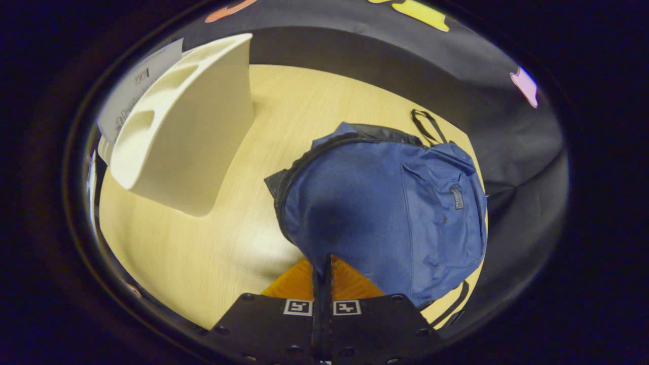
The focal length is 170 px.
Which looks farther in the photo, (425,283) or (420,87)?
(420,87)

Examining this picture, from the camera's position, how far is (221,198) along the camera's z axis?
0.223 meters

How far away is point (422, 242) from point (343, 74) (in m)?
0.553

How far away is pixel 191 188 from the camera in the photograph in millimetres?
152

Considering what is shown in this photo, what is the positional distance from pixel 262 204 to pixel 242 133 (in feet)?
0.477

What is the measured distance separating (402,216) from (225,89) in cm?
28.7

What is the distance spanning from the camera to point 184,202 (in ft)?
0.473

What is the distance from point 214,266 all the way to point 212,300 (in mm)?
71

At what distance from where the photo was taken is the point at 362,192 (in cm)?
21.0

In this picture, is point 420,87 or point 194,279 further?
point 420,87

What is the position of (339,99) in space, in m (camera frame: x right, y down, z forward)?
(0.043, -0.274, 0.338)

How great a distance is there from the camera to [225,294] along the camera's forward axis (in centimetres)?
17.7

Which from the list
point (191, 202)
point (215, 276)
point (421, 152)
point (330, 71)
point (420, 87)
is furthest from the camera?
point (330, 71)

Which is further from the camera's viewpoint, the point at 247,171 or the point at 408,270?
the point at 247,171

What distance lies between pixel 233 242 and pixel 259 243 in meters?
0.040

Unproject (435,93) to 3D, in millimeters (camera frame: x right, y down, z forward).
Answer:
(347, -363, 319)

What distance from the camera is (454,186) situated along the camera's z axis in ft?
0.801

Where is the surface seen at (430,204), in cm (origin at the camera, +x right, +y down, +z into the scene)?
(16.7, 1.1, 21.7)

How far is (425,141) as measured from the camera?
0.339 m

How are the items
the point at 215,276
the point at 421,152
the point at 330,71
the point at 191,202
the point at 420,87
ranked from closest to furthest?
the point at 191,202
the point at 215,276
the point at 421,152
the point at 420,87
the point at 330,71

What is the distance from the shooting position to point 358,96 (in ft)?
1.165

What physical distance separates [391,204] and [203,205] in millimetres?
261

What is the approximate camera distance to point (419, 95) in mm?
364
